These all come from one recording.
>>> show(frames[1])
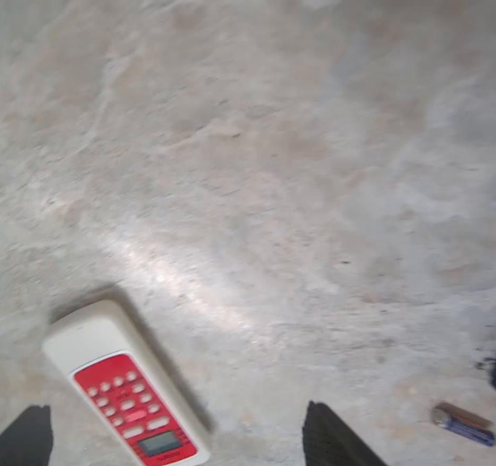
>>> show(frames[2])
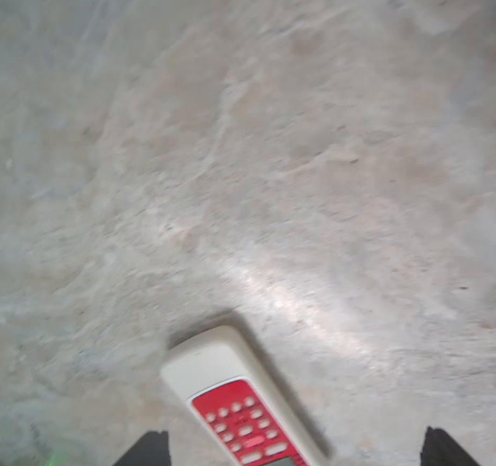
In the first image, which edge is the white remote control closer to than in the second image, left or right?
Left.
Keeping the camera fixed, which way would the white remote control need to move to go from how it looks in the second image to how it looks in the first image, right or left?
Left.
